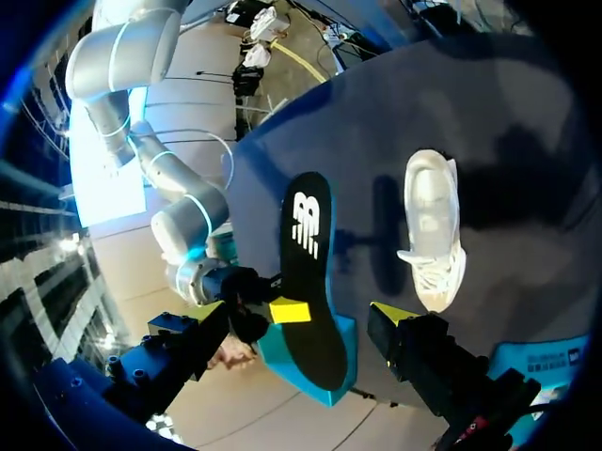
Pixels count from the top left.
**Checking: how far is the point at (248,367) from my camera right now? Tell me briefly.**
About 1.907 m from the camera.

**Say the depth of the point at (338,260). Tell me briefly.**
Estimated at 0.509 m.

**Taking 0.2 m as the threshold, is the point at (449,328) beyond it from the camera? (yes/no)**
yes

